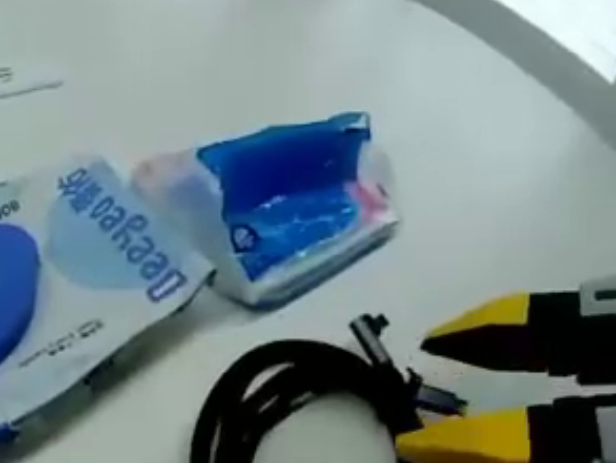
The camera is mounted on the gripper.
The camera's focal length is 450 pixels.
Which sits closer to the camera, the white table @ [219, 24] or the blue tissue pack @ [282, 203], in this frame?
The blue tissue pack.
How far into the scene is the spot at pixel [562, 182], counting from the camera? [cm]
Approximately 46.3 centimetres.
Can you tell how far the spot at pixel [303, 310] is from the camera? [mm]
Approximately 214 millimetres.
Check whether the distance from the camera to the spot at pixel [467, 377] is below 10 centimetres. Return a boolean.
False
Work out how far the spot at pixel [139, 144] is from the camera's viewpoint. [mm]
Approximately 258 millimetres.
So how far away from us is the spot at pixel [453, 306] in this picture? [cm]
Approximately 25.1 centimetres.
